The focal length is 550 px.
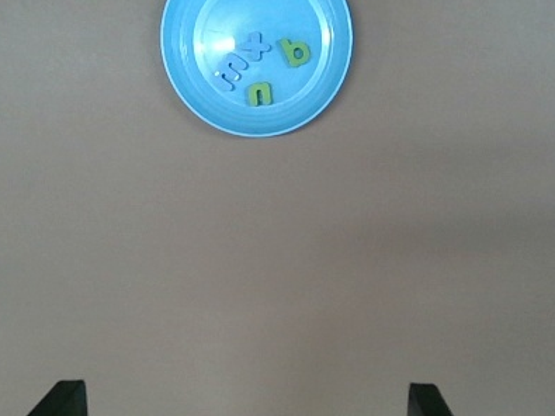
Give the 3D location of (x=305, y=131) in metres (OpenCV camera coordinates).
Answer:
(0.031, -0.085, 0.608)

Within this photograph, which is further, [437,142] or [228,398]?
[228,398]

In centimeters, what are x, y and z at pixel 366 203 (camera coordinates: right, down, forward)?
(10.2, -0.6, 62.5)

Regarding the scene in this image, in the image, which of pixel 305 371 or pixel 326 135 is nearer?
pixel 326 135

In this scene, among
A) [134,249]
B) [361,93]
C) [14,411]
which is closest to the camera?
[361,93]

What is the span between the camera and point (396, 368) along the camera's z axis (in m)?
0.670

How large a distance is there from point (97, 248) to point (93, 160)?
0.103m

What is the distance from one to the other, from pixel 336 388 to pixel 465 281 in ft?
0.675

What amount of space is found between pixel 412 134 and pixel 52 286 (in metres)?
0.457

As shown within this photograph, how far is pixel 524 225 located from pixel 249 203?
1.054 feet

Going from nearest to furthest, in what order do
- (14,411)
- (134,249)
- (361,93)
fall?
(361,93) < (134,249) < (14,411)

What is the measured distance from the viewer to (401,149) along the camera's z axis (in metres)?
0.612

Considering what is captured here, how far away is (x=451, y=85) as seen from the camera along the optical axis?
59.7 cm

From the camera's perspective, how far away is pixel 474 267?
641 mm

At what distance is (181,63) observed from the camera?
1.897 ft

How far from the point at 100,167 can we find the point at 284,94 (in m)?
0.224

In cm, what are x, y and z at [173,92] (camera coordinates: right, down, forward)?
(-11.4, -12.8, 60.1)

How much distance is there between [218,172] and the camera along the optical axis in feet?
2.032

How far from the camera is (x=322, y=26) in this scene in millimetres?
574

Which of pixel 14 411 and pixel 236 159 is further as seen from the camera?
pixel 14 411

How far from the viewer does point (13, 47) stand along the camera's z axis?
592 millimetres

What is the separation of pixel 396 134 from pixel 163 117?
0.261m

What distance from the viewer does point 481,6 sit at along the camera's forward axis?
0.579m
